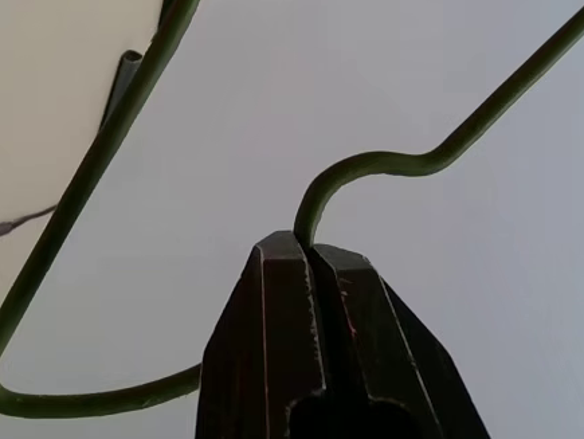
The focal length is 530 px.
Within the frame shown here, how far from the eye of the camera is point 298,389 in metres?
0.060

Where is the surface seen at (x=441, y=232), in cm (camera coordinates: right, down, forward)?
(15.5, 1.4, 56.4)

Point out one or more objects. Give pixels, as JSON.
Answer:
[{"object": "wire hanger", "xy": [95, 155]}]

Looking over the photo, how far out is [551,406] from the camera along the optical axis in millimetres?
564

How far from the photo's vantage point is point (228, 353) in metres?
0.066

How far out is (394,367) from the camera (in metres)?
0.064

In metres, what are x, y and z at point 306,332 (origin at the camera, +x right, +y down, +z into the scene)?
(0.002, 0.014, 0.067)

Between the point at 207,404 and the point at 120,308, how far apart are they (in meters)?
0.560

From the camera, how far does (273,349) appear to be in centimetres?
6.4

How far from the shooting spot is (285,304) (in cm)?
7.0

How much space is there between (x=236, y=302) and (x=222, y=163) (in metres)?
0.561

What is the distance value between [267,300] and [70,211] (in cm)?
5.3

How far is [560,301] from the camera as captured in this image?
0.575 metres

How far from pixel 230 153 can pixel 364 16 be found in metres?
0.248

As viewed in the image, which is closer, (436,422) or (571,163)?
(436,422)

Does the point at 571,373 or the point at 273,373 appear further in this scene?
the point at 571,373

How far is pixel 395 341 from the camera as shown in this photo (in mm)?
68
